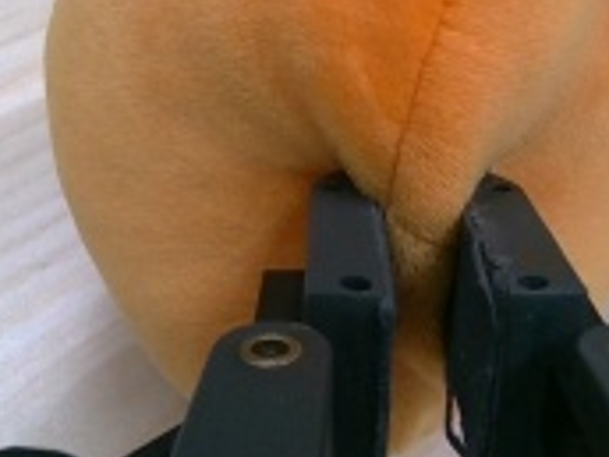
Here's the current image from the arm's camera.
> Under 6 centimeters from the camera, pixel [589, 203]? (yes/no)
No.
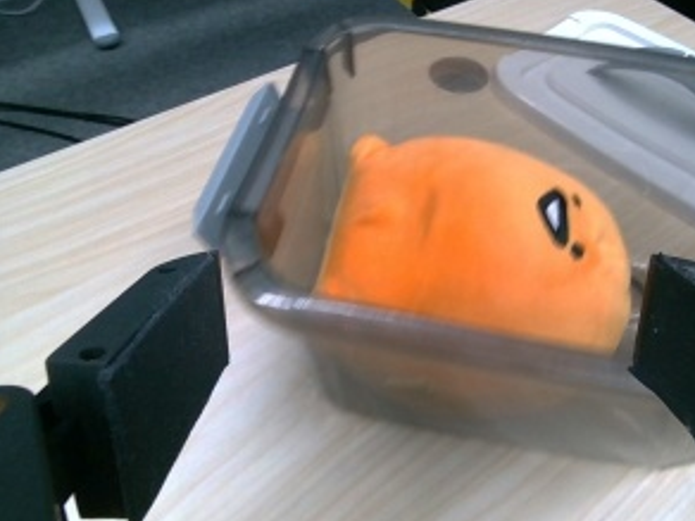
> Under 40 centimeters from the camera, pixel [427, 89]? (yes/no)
Yes.
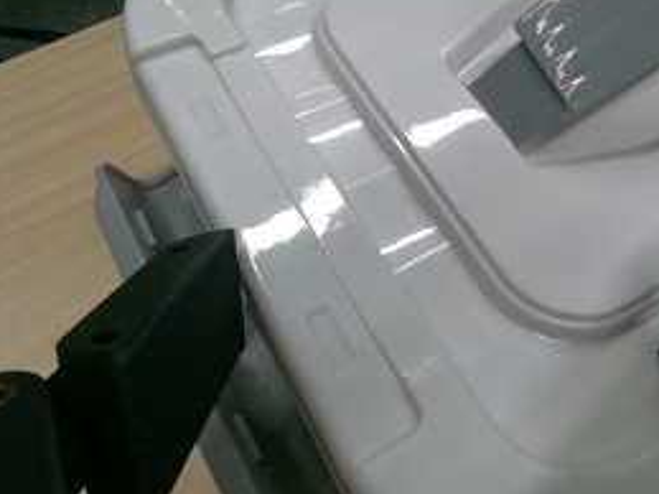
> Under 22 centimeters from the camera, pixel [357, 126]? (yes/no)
Yes.
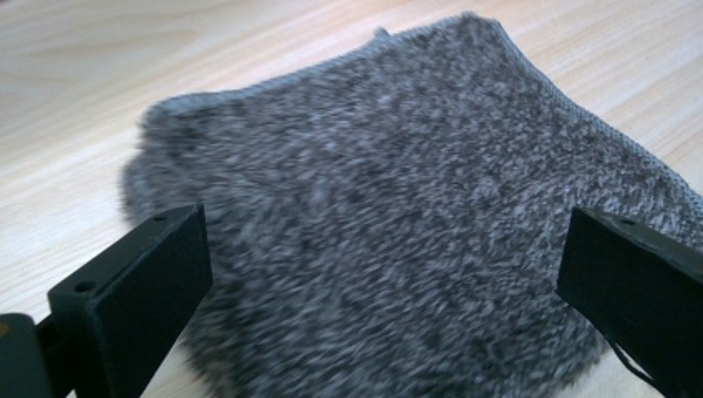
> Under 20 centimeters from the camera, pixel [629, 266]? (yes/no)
Yes.
